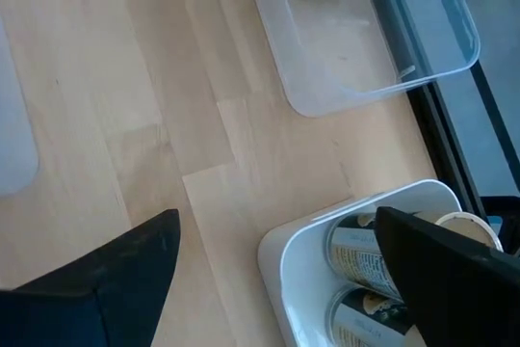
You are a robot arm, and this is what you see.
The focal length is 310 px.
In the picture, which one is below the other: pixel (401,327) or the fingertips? In the picture, pixel (401,327) is below the fingertips.
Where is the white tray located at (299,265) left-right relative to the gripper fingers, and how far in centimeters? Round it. Close to 3 centimetres right.
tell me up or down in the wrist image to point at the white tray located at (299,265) Go down to aim at the white tray located at (299,265).
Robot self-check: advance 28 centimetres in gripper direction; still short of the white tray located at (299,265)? no
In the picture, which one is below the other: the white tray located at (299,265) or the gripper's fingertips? In the picture, the white tray located at (299,265) is below the gripper's fingertips.
